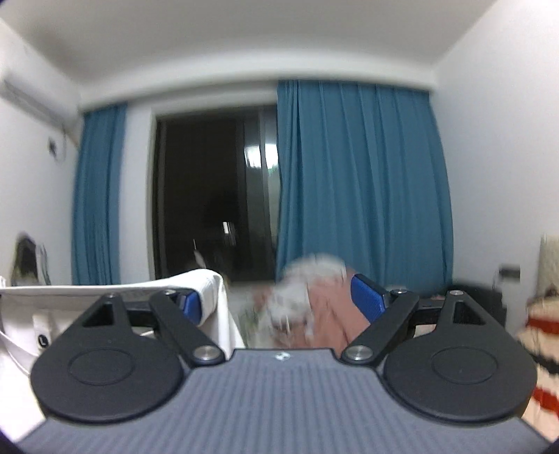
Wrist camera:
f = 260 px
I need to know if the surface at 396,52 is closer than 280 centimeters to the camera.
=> Yes.
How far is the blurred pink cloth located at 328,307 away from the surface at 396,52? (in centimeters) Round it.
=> Approx. 201 centimeters.
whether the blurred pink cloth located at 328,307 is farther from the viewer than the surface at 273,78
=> No.
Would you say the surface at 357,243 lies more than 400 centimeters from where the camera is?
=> No.
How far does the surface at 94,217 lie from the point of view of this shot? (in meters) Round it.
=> Approx. 1.70 meters.
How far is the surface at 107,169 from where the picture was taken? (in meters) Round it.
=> Approx. 1.76 meters.
